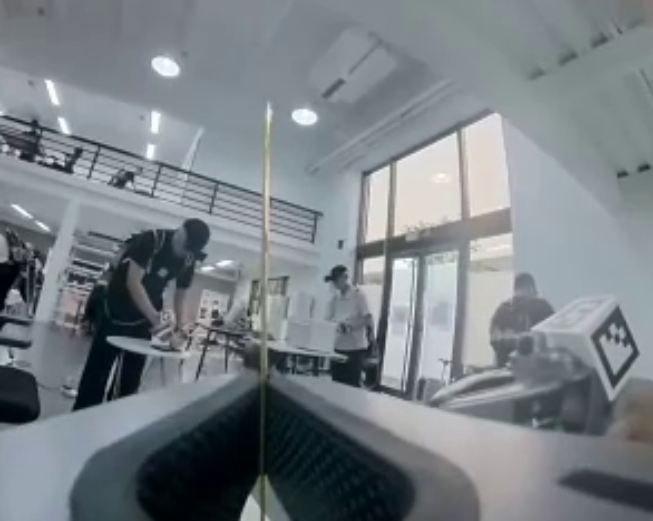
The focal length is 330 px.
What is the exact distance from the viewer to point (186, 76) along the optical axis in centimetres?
544.9

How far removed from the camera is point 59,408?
182.5cm

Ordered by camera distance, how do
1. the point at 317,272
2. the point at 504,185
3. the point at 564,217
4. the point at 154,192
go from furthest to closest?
the point at 317,272, the point at 154,192, the point at 504,185, the point at 564,217

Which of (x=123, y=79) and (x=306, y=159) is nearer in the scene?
(x=123, y=79)

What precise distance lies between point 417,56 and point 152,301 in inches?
83.07

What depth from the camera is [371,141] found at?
6.464m

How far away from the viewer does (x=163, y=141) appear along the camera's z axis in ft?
21.685

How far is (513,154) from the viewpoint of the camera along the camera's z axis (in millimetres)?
4044

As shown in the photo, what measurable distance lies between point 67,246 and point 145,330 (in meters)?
4.417

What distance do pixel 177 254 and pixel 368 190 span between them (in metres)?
5.692

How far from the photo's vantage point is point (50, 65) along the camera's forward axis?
15.661ft

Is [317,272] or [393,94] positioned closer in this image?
[393,94]

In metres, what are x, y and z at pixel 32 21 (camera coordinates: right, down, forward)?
(-5.502, -4.565, 3.902)

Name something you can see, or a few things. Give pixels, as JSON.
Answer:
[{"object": "spoon", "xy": [264, 410]}]

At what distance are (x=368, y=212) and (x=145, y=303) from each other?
564.3 cm

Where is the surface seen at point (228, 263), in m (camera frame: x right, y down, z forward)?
(-2.024, 0.093, 6.801)

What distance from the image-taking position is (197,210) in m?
6.358

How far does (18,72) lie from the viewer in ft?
15.555
